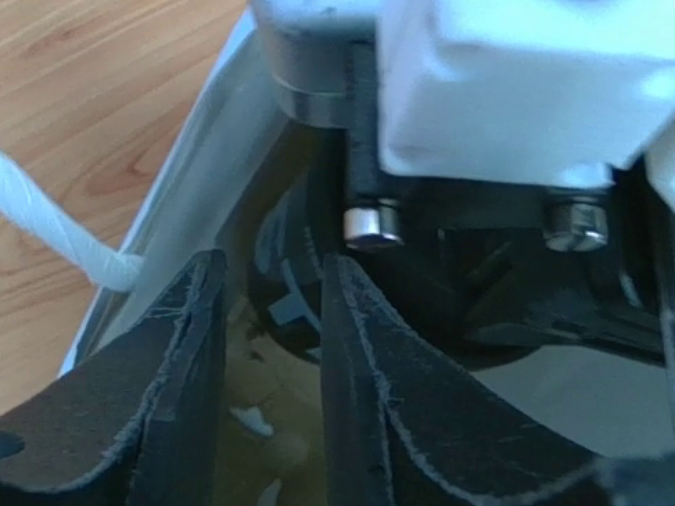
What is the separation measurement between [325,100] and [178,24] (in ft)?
1.067

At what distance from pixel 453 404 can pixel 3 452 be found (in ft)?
0.136

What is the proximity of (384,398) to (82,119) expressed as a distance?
0.322m

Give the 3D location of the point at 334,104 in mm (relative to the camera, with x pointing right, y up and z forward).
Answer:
(0, 16, 95)

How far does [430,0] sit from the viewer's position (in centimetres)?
7.3

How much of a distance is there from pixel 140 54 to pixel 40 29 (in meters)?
0.045

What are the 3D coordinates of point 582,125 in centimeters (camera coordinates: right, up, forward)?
(2.3, 1.2, 8.5)

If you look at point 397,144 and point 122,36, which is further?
point 122,36

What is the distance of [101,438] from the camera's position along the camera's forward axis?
7.7 centimetres

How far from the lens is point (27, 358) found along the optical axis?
1.192ft

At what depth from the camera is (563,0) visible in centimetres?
7.3

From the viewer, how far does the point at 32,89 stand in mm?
377

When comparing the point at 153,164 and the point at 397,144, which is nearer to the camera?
the point at 397,144

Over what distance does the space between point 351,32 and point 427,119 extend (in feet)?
0.037

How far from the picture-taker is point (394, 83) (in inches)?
3.22

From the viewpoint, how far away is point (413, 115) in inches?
3.23

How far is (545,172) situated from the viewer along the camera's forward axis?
3.78 inches

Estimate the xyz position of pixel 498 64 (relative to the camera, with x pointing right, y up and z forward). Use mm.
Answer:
(13, 16, 74)

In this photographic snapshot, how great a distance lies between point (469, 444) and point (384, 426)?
13mm

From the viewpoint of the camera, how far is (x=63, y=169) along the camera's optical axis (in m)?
0.377

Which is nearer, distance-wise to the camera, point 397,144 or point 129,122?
point 397,144
